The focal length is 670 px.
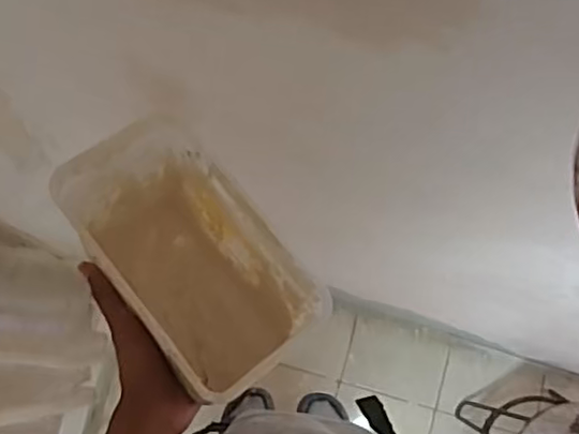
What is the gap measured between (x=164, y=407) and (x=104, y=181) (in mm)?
183

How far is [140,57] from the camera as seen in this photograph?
664 mm

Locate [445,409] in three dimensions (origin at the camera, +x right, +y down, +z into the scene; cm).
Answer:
(46.4, 57.3, 201.9)

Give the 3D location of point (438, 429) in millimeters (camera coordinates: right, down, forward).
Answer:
(438, 626, 2006)

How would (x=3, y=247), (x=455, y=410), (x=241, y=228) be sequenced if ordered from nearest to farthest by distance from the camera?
(x=241, y=228) < (x=3, y=247) < (x=455, y=410)

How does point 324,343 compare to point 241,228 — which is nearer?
point 241,228

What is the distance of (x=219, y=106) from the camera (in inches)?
28.12

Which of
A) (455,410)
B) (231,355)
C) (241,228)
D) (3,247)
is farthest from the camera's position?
(455,410)

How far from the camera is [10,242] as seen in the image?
111.1 cm

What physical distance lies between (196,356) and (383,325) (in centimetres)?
156.7

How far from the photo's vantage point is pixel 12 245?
1124mm

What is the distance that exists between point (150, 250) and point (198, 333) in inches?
3.42

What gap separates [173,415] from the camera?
1.741 ft

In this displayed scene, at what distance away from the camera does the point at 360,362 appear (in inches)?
80.50

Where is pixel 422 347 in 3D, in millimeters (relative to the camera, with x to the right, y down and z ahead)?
(407, 398, 2064)

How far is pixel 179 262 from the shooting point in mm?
582

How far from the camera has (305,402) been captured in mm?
1526

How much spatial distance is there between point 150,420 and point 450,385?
1654mm

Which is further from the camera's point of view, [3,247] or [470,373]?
[470,373]

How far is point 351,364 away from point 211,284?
1.536 meters

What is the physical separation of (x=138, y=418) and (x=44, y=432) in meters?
1.031

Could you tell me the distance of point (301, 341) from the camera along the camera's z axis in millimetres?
2030

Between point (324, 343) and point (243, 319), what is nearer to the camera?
point (243, 319)
